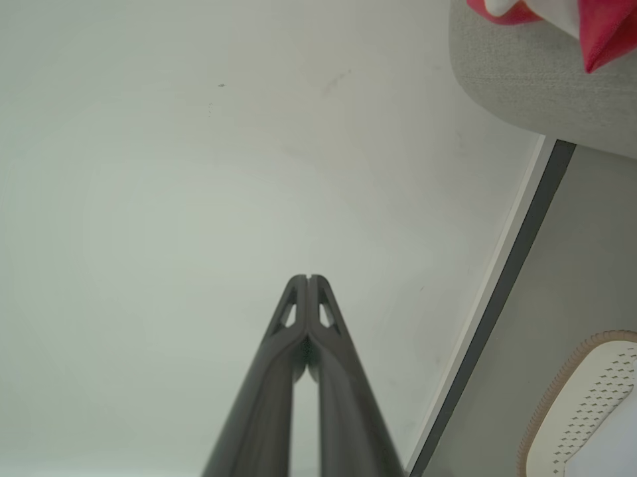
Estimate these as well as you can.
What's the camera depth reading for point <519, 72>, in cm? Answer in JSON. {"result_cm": 25.6}
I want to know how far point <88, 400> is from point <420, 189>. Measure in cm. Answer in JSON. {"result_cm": 87.2}
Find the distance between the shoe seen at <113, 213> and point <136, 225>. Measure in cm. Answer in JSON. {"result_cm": null}
